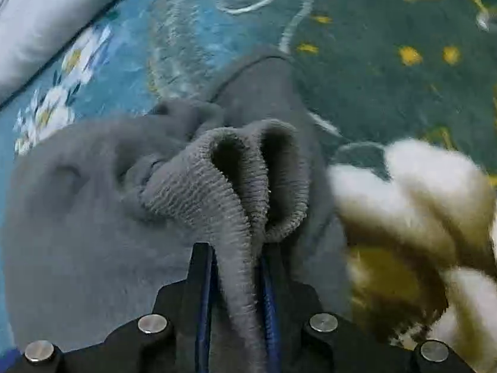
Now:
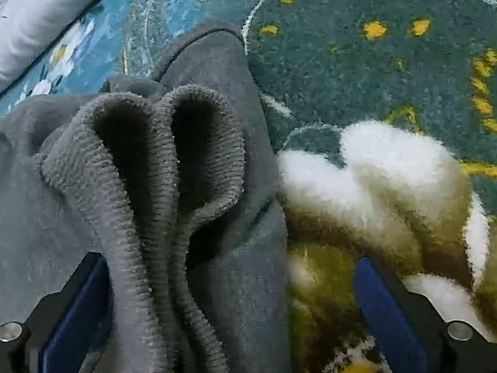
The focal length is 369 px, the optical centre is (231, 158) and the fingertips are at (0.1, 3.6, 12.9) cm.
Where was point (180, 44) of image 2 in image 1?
[234, 69]
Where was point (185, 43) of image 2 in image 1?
[240, 68]
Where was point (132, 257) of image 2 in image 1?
[247, 274]
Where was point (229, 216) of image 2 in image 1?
[299, 230]
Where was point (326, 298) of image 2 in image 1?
[377, 293]
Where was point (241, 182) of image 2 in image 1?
[306, 200]
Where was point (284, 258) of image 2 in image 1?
[345, 263]
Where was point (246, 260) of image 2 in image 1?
[316, 269]
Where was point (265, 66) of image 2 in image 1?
[308, 85]
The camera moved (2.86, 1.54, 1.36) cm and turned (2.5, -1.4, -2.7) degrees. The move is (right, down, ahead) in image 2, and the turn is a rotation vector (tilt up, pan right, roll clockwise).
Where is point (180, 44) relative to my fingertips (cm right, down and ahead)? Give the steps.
Same point in image 1: (234, 69)
Lens distortion: small
With the camera's turn undone = (234, 69) rotated by (-2.5, 1.4, 2.7) degrees = (247, 86)
Parallax in x = 247 - 180 = 67 px
Pixels from centre = 247 - 231 = 16 px
Depth = (focal length * move right - pixels from centre * move ahead) / parallax = (369 * 2.86 - 16 * 1.36) / 67 = (1055.34 - 21.76) / 67 = 1033.58 / 67 = 15.4 cm
Right of the camera: about -2.2 cm
Down from the camera: about -5.0 cm
Offset = (right, down, depth) - fingertips = (-2.2, -5.0, 15.4) - (0.1, 3.6, 12.9) = (-2.3, -8.6, 2.5) cm
Would the fingertips close on that exact spot? no
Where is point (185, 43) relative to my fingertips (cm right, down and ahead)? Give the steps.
Same point in image 1: (240, 68)
Lens distortion: small
With the camera's turn undone = (240, 68) rotated by (-2.5, 1.4, 2.7) degrees = (253, 86)
Parallax in x = 253 - 185 = 68 px
Pixels from centre = 253 - 231 = 22 px
Depth = (focal length * move right - pixels from centre * move ahead) / parallax = (369 * 2.86 - 22 * 1.36) / 68 = (1055.34 - 29.92) / 68 = 1025.42 / 68 = 15.1 cm
Right of the camera: about -1.9 cm
Down from the camera: about -4.9 cm
Offset = (right, down, depth) - fingertips = (-1.9, -4.9, 15.1) - (0.1, 3.6, 12.9) = (-2.0, -8.5, 2.2) cm
Would the fingertips close on that exact spot? no
